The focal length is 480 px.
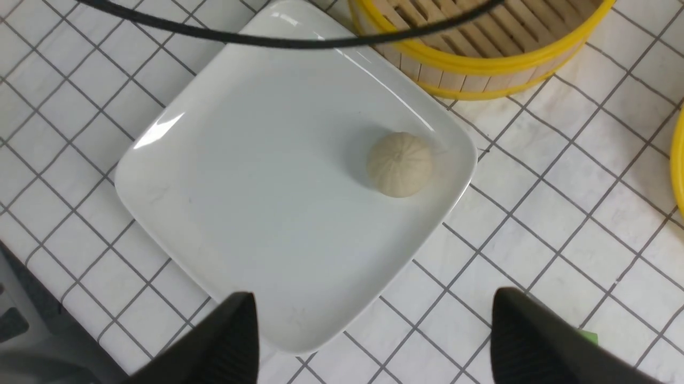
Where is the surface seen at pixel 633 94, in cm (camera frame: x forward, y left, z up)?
(40.3, -24.1, 8.5)

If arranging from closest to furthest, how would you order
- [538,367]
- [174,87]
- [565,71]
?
[538,367]
[565,71]
[174,87]

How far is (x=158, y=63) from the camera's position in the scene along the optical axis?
45.0cm

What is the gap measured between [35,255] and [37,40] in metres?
0.208

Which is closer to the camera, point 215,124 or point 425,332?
point 425,332

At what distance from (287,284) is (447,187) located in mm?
151

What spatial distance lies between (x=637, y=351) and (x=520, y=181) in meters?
0.305

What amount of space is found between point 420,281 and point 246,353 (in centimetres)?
29.7

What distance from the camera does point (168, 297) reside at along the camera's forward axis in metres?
0.407

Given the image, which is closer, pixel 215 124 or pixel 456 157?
pixel 456 157

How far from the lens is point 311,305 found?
38.8 cm

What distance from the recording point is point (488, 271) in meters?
0.386

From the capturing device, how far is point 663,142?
1.291ft

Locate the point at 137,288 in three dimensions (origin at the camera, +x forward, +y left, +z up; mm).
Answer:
(411, 173, -78)

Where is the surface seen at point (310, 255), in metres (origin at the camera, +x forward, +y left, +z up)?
(0.397, 0.025, -0.048)

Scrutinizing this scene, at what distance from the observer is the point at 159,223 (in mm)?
407

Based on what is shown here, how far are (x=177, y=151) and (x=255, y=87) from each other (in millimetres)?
88

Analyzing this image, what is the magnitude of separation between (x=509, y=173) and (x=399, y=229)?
10.2cm

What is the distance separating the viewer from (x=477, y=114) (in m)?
0.412

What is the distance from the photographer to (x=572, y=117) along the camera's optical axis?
40.3 centimetres

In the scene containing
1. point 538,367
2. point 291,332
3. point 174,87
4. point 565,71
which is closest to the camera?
point 538,367

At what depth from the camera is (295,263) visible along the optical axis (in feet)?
1.304

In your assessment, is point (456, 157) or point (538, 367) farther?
point (456, 157)
